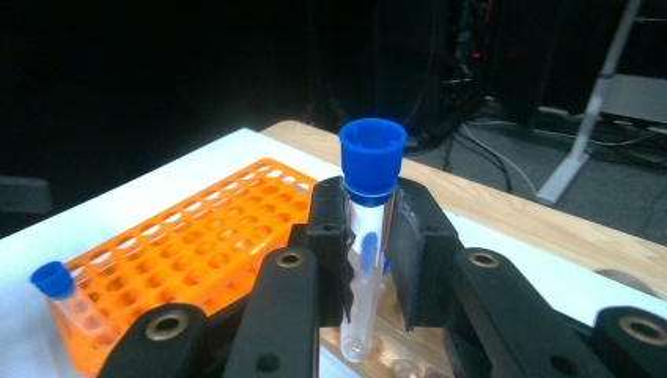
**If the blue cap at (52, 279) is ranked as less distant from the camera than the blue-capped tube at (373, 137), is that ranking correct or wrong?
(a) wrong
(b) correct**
a

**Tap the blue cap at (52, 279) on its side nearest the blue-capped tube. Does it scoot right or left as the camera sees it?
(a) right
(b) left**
b

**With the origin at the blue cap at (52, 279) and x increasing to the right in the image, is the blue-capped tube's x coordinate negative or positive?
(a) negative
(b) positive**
b

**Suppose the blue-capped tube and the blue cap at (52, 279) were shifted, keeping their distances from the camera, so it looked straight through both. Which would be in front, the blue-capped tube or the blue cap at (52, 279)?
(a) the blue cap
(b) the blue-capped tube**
b

